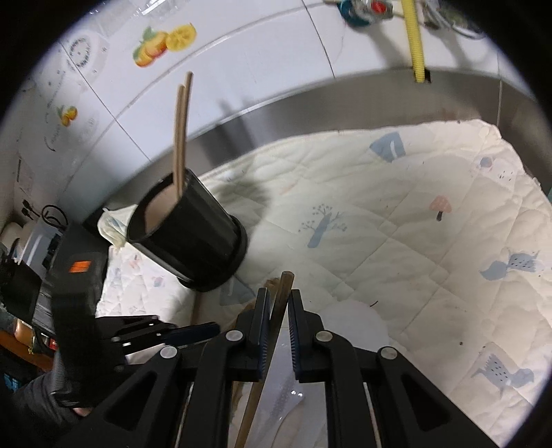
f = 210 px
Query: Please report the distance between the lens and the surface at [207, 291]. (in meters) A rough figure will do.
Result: Approximately 0.24 m.
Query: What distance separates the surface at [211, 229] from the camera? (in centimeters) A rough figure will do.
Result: 21 cm from the camera.
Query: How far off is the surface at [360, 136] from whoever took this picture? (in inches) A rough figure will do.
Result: About 9 in from the camera.
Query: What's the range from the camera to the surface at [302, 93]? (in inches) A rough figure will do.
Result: Estimated at 8 in.
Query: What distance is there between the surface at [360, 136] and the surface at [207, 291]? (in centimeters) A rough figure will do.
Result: I'd say 27 cm.
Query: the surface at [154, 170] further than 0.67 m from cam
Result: No.
